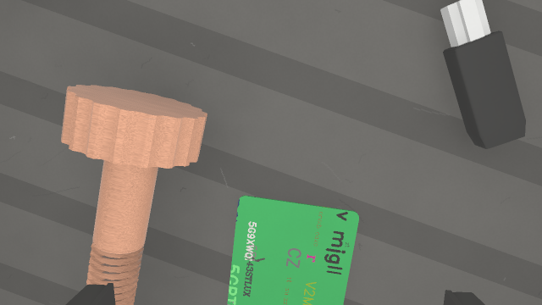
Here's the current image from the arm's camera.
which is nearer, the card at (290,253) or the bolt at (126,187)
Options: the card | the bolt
the bolt
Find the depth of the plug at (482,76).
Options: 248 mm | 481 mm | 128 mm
128 mm
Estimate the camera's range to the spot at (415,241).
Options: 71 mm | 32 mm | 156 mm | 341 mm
156 mm
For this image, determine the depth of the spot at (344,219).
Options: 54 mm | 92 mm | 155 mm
155 mm
